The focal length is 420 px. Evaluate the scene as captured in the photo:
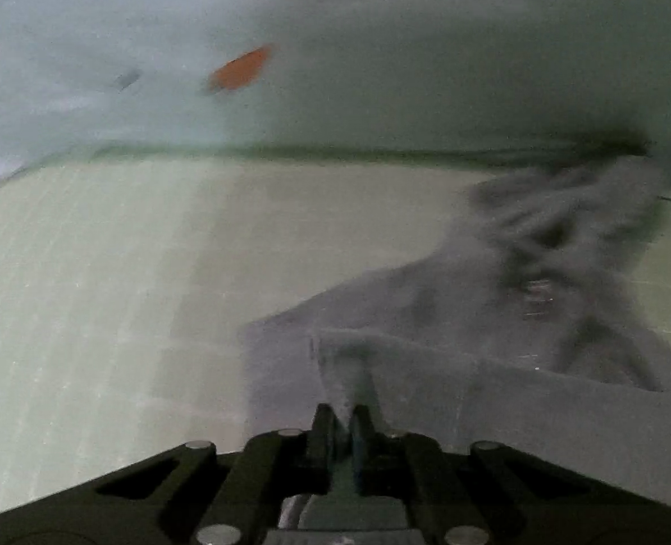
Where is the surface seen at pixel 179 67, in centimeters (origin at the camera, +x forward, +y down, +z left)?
(31.0, -17.6, 13.0)

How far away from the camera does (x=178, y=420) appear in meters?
0.248

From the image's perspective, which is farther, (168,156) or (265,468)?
(168,156)

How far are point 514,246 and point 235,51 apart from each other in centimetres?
25.0

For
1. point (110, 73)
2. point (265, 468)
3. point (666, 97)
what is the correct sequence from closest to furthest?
1. point (265, 468)
2. point (666, 97)
3. point (110, 73)

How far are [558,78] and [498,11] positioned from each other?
0.078 meters

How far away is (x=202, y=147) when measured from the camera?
40.2cm

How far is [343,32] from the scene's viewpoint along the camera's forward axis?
27.0 cm

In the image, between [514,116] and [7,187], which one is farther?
[7,187]

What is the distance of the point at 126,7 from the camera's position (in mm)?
257

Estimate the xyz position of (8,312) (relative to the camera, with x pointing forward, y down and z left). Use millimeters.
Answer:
(321, 28, 320)

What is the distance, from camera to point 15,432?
247 mm

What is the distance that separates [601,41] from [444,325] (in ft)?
0.806

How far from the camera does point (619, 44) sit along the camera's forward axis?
0.230 meters

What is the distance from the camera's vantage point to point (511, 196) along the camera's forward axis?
0.323 meters

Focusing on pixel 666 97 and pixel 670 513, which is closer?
pixel 670 513

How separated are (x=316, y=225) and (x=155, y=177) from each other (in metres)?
0.192

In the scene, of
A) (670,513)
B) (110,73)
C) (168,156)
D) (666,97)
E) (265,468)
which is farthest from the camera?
(168,156)

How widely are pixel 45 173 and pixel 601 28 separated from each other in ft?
2.018

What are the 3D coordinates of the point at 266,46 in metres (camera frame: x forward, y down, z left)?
(0.285, -0.173, 0.052)

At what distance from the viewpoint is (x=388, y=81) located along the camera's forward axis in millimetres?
304

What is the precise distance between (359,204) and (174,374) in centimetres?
19.8

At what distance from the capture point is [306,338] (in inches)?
10.53
